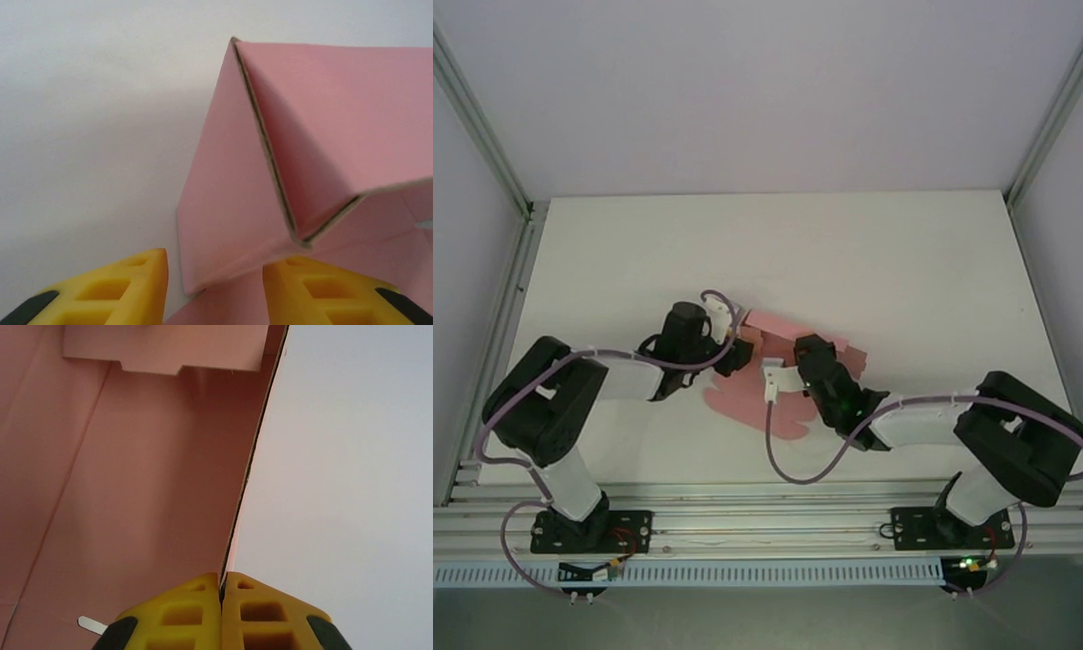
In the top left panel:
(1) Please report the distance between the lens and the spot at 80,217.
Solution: 123 millimeters.
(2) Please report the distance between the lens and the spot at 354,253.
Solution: 153 millimeters.
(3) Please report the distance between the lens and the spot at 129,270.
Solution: 74 millimeters.
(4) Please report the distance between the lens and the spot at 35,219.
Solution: 118 millimeters.
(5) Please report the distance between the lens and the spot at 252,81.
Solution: 62 millimeters.
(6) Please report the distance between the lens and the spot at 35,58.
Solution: 156 millimeters.
